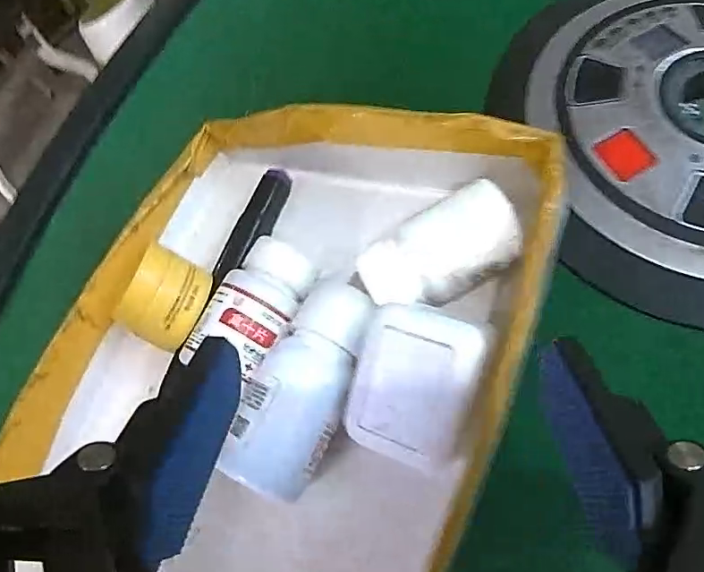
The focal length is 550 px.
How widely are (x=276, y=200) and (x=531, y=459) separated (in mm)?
159

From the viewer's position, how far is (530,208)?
0.186 m

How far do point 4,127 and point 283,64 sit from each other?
246.2 cm

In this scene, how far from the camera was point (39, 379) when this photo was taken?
230 millimetres

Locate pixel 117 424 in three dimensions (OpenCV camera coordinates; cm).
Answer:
(-10.8, 6.7, 23.5)

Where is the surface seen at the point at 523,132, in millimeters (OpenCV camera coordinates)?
(61, -54, 185)

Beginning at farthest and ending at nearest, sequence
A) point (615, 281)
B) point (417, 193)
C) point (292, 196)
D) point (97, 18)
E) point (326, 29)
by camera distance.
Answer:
point (97, 18)
point (326, 29)
point (292, 196)
point (417, 193)
point (615, 281)

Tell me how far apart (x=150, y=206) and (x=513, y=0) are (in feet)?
0.778

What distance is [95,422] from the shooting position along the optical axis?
239 millimetres

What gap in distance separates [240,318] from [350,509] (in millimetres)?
81

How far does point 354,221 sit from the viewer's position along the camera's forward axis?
23.3 cm

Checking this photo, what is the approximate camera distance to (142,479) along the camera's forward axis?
0.078 meters

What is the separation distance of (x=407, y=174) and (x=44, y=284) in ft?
0.786

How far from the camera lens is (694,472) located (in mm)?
68

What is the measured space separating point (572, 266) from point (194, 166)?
0.190m

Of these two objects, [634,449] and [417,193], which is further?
[417,193]

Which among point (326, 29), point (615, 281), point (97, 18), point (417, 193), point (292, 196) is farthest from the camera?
point (97, 18)

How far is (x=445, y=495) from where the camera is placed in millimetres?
177

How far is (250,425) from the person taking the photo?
180 mm

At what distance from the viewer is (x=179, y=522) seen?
0.274ft

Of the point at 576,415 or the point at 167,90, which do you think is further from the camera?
the point at 167,90

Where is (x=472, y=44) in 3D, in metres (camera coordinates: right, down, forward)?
(0.066, -0.133, 0.279)

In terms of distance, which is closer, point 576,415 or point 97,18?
point 576,415
